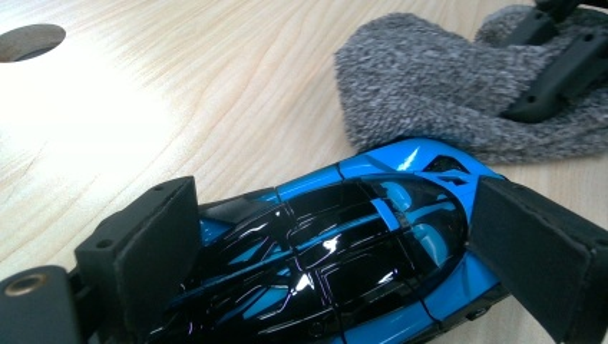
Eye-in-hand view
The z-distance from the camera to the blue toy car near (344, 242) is nine centimetres.
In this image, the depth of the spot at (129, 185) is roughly fourteen centimetres.
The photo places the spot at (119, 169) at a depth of fifteen centimetres.
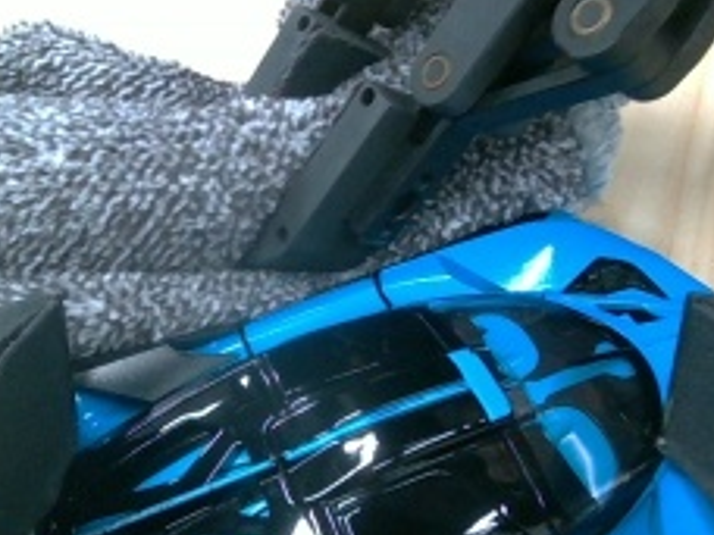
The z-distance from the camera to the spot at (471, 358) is ten centimetres.
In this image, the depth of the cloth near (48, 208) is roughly ten centimetres.
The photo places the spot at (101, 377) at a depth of nine centimetres.
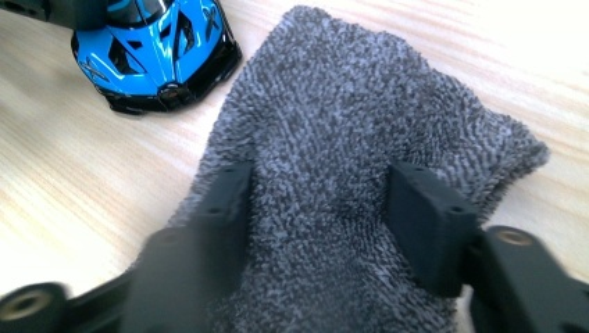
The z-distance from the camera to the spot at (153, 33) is thirteen centimetres.
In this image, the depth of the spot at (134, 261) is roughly twelve centimetres.
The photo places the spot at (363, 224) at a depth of ten centimetres.
